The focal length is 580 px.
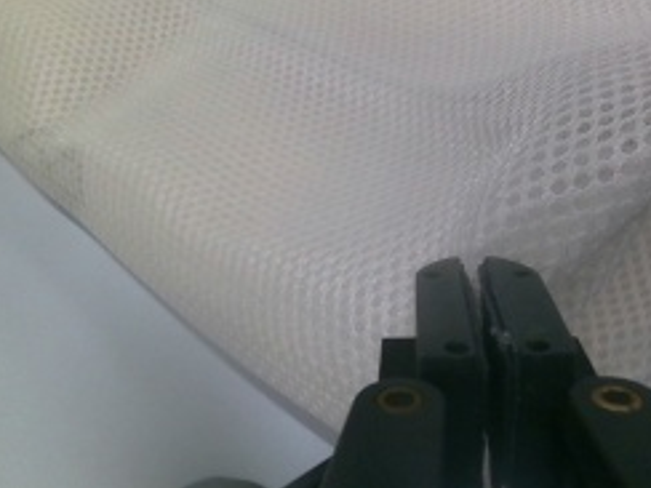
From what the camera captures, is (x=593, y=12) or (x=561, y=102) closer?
(x=561, y=102)

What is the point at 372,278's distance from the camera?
0.134 meters

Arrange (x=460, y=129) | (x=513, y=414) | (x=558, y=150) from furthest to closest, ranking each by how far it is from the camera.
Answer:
(x=460, y=129) > (x=558, y=150) > (x=513, y=414)

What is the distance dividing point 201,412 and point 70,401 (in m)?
0.044

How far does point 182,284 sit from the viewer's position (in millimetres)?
176

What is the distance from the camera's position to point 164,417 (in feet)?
0.572

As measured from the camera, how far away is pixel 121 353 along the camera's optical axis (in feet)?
0.624

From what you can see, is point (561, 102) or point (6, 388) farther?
point (6, 388)

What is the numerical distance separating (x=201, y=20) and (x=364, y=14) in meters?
0.065

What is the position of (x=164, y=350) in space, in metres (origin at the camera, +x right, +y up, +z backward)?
(-0.048, -0.033, -0.185)

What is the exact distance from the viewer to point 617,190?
10.9 cm

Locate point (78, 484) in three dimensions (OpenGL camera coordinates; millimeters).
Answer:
(-69, -68, -173)

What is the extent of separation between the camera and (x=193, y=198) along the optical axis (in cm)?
18.2

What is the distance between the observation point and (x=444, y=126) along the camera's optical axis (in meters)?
0.179

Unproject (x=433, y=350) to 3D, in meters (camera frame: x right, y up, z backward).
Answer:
(0.014, -0.014, -0.075)

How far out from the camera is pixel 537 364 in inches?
2.76

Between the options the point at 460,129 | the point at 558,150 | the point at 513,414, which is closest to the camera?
the point at 513,414

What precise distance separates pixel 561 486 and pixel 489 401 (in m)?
0.016

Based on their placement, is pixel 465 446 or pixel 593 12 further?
pixel 593 12

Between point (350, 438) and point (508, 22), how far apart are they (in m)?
0.176

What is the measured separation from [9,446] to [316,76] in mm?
150

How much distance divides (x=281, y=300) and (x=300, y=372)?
0.018 metres

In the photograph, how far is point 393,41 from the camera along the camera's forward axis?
0.206 metres
